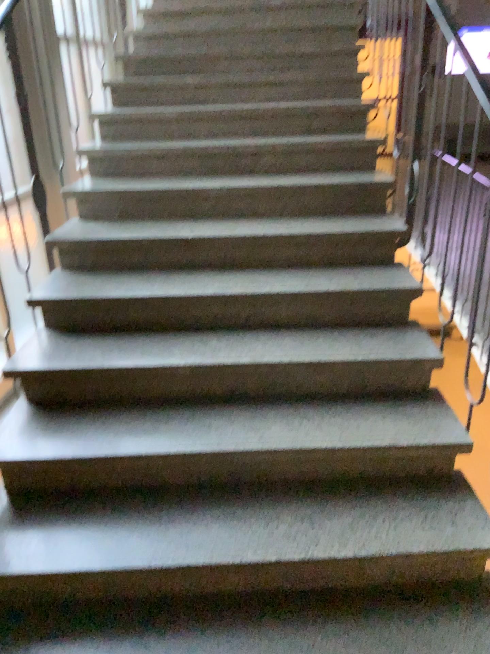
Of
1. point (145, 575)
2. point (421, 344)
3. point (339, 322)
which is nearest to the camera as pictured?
point (145, 575)

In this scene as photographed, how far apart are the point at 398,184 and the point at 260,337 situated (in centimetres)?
101

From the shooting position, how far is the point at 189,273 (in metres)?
2.44

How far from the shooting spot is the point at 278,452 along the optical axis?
1.79m

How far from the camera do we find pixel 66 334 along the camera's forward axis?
2.24 meters

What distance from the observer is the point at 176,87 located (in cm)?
332

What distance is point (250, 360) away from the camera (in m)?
2.01

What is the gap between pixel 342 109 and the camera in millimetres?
3053

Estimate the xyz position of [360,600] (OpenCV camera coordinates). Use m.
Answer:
(0.34, 0.82, 1.60)

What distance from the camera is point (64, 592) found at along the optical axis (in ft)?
5.30

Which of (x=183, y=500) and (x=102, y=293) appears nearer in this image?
(x=183, y=500)

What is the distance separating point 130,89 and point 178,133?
1.99 ft

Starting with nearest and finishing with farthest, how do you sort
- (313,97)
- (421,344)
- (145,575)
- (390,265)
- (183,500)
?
(145,575) < (183,500) < (421,344) < (390,265) < (313,97)

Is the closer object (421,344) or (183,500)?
(183,500)

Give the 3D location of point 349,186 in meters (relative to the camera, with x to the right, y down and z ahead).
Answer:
(0.51, -0.64, 2.65)

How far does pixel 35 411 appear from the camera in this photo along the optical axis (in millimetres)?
2041

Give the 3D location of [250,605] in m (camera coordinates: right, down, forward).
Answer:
(0.02, 0.83, 1.59)

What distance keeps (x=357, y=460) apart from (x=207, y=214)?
4.71 feet

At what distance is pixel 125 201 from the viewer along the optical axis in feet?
8.88

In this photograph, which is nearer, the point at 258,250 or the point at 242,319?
the point at 242,319

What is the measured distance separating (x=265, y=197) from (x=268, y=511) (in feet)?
5.07

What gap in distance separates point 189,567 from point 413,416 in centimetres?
90

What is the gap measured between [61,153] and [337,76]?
5.62 ft
